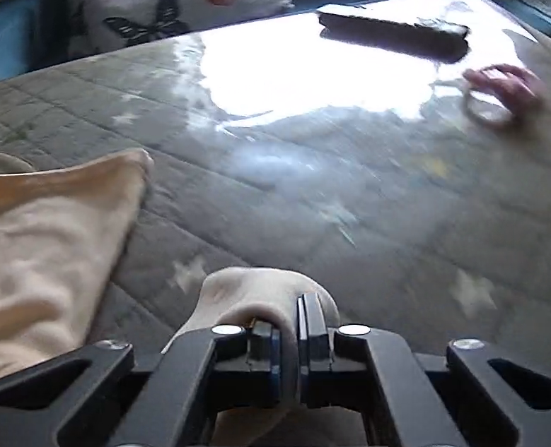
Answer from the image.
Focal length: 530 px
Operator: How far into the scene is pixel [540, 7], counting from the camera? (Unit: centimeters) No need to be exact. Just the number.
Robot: 138
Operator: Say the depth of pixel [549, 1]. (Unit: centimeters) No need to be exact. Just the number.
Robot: 141
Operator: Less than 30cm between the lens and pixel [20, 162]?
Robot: no
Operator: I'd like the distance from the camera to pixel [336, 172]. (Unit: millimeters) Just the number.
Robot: 326
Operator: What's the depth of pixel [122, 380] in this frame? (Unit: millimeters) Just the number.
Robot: 83
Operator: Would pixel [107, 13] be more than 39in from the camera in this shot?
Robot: yes
